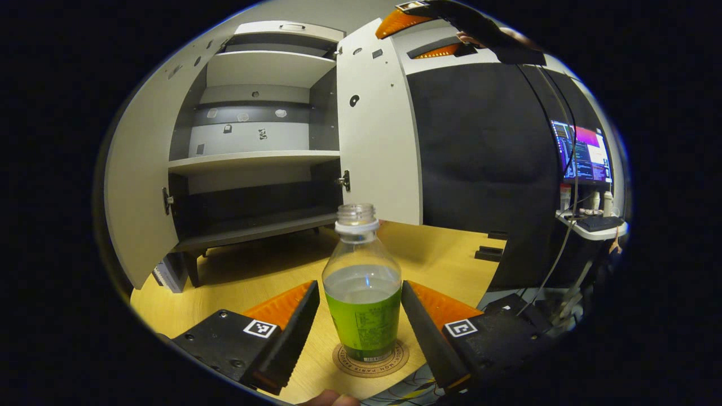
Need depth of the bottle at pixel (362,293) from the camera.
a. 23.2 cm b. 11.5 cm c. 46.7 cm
b. 11.5 cm

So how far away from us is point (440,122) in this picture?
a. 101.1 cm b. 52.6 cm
a. 101.1 cm

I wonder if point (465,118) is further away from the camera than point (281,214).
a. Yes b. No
a. Yes

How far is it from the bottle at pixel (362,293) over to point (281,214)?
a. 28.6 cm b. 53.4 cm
b. 53.4 cm

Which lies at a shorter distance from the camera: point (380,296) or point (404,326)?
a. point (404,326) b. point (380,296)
b. point (380,296)

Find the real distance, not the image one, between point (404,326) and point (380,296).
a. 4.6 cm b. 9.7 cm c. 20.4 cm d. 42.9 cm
c. 20.4 cm

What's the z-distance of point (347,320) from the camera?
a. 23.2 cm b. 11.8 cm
b. 11.8 cm

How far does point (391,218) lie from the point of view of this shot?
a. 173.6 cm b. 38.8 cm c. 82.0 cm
b. 38.8 cm

